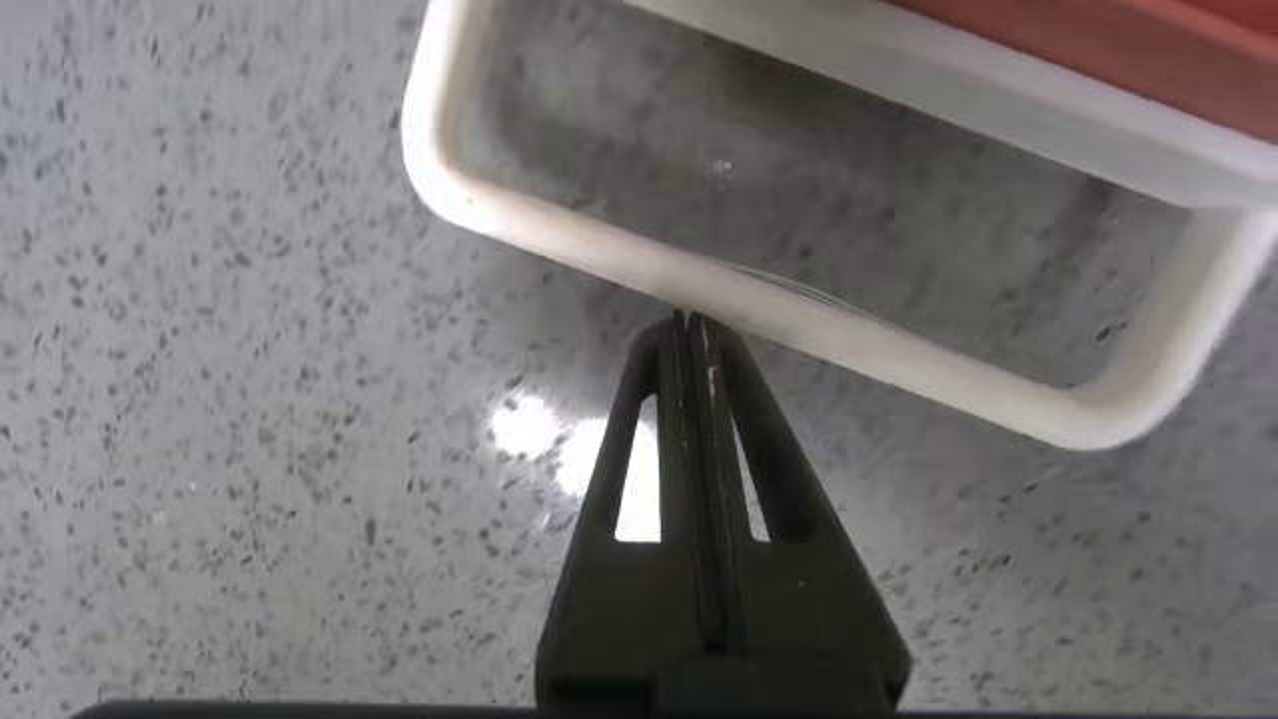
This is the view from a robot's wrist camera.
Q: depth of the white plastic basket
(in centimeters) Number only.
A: 13.5
